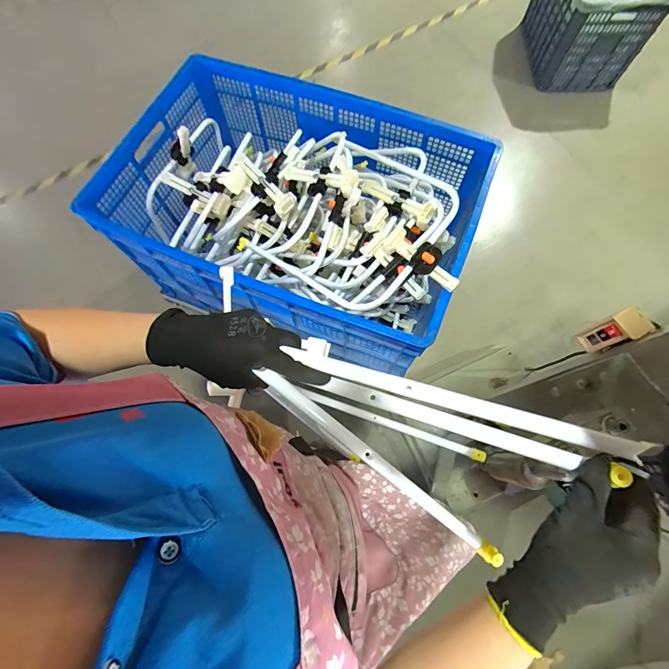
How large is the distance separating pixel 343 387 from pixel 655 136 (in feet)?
8.274

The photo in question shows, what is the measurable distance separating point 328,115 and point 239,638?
1.275 meters

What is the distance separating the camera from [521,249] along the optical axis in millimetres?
1670

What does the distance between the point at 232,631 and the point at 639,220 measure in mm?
2291

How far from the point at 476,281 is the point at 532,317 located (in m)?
0.302

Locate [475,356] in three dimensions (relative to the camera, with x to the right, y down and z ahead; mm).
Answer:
(548, 86, 1353)

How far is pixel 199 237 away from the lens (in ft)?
3.563

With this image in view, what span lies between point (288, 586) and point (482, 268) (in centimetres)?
159.3

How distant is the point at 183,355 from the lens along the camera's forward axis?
0.340 metres

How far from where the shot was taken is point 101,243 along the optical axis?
1967 millimetres

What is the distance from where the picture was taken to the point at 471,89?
198.2 cm

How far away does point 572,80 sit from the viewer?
1832mm

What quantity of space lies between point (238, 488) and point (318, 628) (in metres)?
0.087

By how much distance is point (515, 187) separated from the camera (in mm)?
1682

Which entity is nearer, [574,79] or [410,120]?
[410,120]

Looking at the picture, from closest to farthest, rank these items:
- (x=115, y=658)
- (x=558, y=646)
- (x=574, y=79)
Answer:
(x=115, y=658), (x=558, y=646), (x=574, y=79)

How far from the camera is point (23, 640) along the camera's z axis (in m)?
0.132

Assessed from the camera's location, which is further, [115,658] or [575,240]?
[575,240]

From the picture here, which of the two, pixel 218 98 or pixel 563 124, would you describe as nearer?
pixel 218 98

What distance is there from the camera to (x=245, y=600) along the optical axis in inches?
6.82

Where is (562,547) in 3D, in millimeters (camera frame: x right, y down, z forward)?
(176, 164, 268)

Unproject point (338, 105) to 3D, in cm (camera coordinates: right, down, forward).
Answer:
(1.3, -70.7, 107.7)

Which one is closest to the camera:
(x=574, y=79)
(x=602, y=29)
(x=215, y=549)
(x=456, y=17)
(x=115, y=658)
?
(x=115, y=658)
